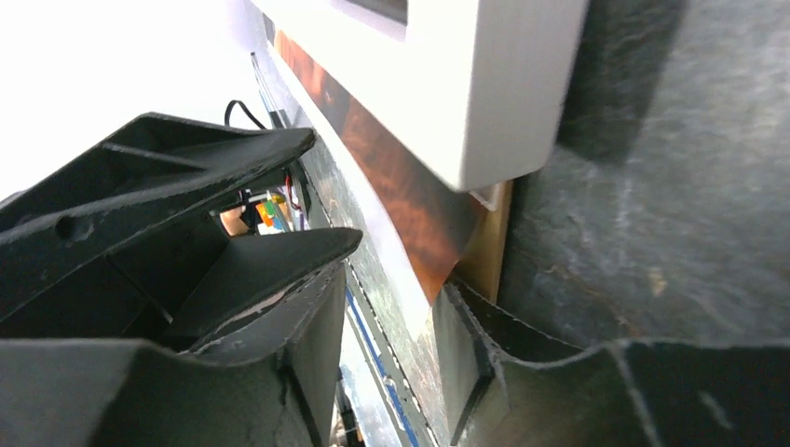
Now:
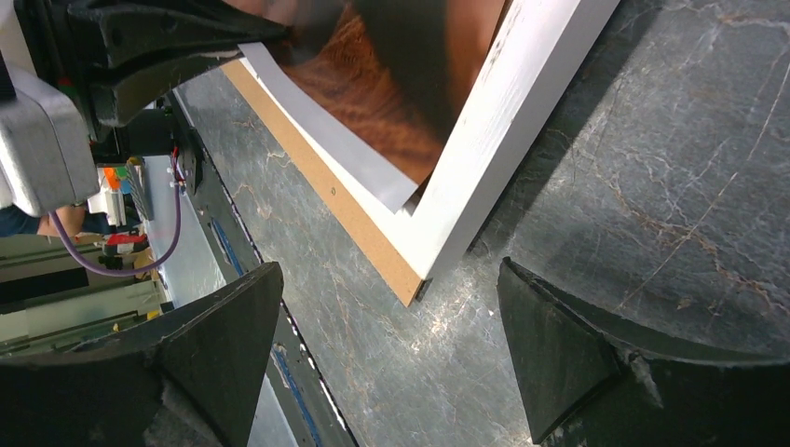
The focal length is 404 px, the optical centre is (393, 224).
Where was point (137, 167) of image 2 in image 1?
[280, 205]
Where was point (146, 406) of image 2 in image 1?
on the gripper
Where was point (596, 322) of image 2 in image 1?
on the gripper
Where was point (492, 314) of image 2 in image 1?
hidden
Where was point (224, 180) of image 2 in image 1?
[321, 199]
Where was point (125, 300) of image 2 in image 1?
hidden
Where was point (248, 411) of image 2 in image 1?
on the gripper
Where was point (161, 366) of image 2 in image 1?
on the gripper
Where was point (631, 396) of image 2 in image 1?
on the gripper
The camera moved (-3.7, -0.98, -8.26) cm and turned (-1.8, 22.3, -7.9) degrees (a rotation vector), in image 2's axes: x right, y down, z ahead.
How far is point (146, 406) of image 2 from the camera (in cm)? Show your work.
Match in image 1: it moves with the camera, so can't triangulate
Depth: about 6.8 cm
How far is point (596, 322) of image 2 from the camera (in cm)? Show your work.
Match in image 1: it moves with the camera, so can't triangulate
Depth: about 8.8 cm
